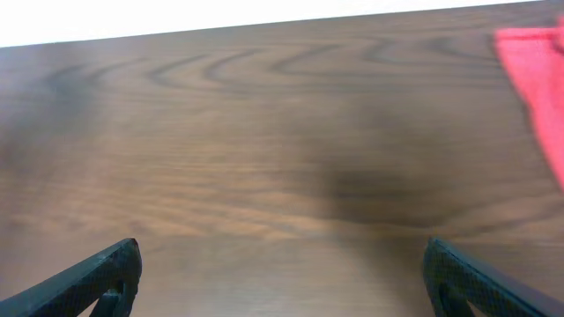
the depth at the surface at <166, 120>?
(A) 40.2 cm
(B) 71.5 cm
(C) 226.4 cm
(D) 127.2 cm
A
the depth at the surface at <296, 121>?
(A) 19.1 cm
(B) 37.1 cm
B
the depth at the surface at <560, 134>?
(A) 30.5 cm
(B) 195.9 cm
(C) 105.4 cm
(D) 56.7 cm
A
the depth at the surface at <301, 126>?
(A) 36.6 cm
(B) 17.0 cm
A
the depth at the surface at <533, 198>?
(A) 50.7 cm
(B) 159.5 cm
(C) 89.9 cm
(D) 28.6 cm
D
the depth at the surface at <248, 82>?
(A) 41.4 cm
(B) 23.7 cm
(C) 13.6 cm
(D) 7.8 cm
A
